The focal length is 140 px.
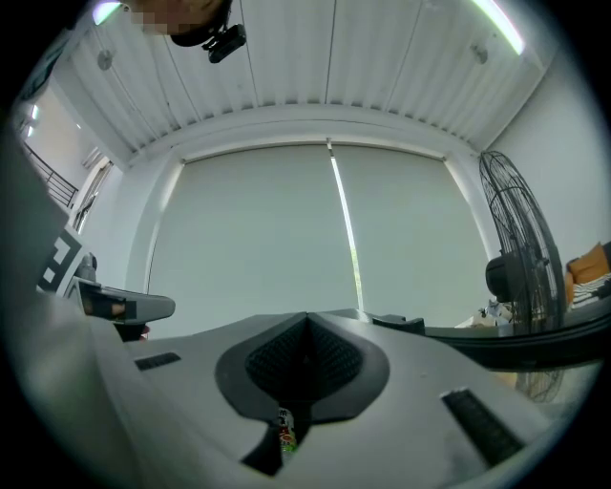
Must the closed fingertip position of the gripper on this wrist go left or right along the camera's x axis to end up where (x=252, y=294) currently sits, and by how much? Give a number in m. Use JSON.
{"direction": "left", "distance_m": 0.359}

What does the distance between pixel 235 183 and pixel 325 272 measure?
1145mm

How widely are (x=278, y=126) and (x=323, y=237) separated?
51.38 inches

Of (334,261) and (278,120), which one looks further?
(278,120)

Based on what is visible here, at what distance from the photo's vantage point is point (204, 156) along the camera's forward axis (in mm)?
1382

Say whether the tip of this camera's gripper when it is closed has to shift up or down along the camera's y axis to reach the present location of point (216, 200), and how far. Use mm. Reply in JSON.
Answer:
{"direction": "up", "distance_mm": 428}

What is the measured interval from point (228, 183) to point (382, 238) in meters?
1.466

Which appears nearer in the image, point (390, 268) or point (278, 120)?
point (390, 268)

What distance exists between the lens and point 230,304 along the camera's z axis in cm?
89.1

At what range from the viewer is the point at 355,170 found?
4.262 ft

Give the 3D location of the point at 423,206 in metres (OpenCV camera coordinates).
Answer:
(1.159, -0.332, 1.170)

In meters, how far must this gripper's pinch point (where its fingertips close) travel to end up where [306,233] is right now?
0.968

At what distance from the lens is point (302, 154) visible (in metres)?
1.374

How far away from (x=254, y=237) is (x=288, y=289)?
46.9 cm

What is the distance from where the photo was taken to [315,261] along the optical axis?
99.8 cm

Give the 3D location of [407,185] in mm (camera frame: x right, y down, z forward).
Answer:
(1043, -564, 1252)

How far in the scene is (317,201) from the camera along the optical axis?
3.827 feet

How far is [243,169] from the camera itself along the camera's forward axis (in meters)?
1.308

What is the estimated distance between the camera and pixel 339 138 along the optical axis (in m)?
1.397

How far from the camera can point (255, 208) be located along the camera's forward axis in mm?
1145

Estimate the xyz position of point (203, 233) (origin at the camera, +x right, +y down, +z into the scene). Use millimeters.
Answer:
(-866, -58, 1071)

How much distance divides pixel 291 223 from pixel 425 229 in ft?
3.925

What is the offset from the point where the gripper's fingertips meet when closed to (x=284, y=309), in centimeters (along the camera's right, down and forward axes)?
(-13.7, 40.5, 78.0)

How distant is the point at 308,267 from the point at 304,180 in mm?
773

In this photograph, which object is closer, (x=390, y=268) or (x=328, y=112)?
(x=390, y=268)
